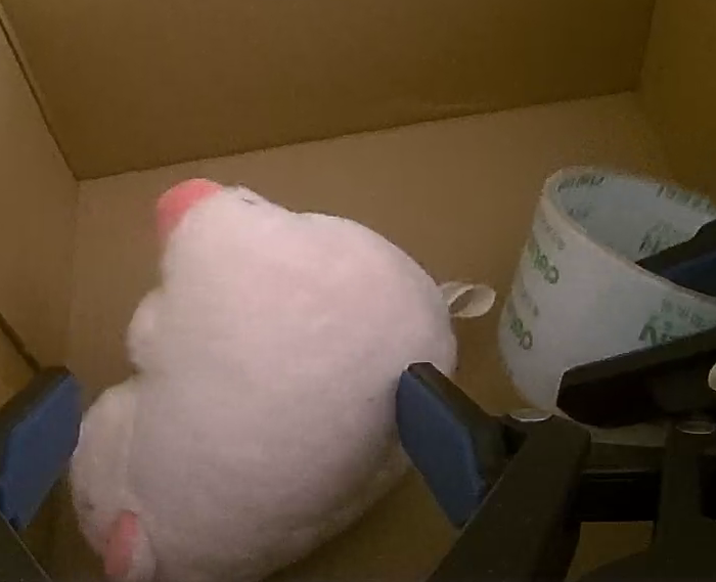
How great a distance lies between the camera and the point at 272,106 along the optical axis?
27.2 cm

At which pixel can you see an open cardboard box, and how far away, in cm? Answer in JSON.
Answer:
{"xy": [340, 23], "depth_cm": 24.4}

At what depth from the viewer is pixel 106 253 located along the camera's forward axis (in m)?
0.27

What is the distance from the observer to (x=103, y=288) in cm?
26.1

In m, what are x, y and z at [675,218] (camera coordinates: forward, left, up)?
(0.194, -0.087, 0.017)

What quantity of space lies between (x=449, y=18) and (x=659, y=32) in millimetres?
82

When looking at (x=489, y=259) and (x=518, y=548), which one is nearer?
(x=518, y=548)

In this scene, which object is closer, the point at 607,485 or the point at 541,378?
the point at 607,485

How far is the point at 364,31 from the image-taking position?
0.815 feet

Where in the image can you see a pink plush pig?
(268,370)

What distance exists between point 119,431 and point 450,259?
0.13 meters

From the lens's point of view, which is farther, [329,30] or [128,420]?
[329,30]

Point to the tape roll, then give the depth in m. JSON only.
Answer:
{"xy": [575, 288], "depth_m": 0.162}

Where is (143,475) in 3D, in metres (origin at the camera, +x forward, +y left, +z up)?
(0.164, 0.047, -0.042)

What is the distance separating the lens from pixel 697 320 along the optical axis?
14.2cm

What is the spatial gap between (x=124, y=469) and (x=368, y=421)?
2.35 inches

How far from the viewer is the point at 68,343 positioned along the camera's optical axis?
0.25 m

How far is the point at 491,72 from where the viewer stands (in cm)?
27.5

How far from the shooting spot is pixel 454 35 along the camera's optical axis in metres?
0.26

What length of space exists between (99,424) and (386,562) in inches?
3.50
